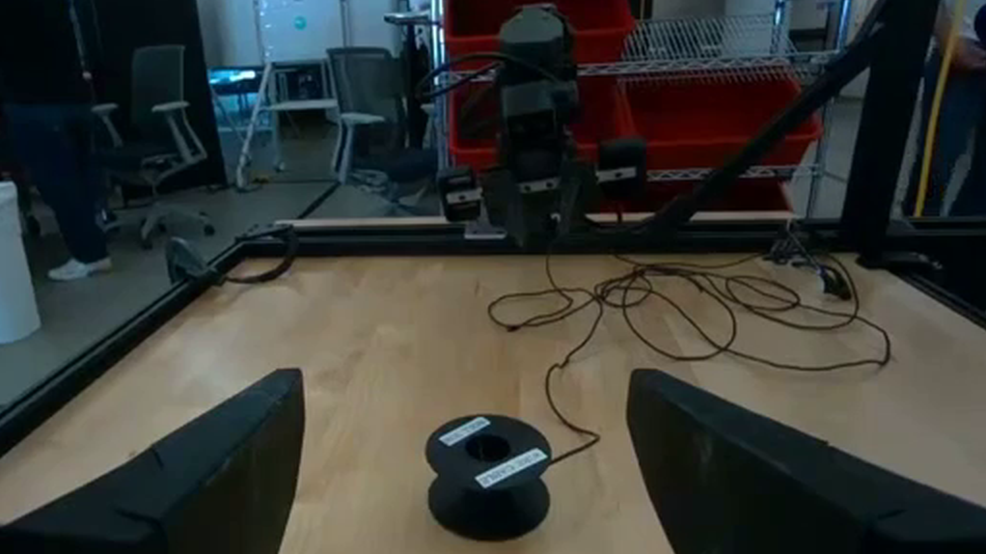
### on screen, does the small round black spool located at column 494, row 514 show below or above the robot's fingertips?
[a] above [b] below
[b] below

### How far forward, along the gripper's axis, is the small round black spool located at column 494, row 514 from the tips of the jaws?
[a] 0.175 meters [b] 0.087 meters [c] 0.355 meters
[a] 0.175 meters

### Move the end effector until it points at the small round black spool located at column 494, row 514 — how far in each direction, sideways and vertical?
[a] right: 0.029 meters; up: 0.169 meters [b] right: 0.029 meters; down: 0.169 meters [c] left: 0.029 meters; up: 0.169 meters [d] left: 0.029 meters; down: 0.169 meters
[b] right: 0.029 meters; down: 0.169 meters

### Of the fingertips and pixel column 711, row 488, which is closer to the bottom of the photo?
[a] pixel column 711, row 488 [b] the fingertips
[a] pixel column 711, row 488

